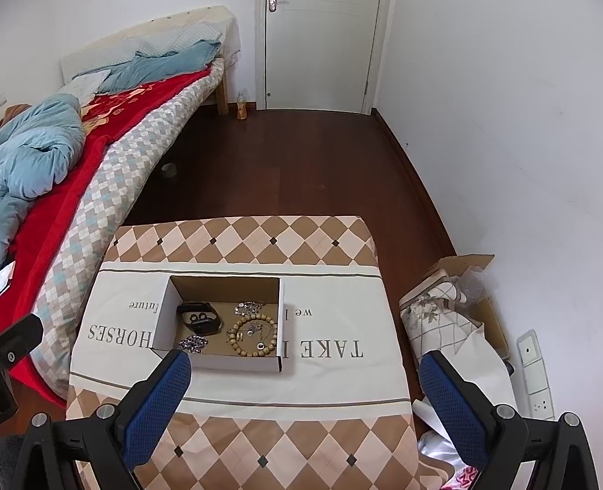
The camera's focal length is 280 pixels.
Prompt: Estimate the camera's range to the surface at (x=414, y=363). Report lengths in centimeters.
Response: 75.4 centimeters

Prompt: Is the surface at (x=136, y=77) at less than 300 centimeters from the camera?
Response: yes

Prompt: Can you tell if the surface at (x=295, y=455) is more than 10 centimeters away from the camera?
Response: yes

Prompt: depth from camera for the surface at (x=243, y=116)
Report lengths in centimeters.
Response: 194.0 centimeters

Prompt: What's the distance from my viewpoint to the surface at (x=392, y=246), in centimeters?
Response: 115.2 centimeters

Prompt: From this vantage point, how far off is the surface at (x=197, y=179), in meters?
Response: 1.407 meters

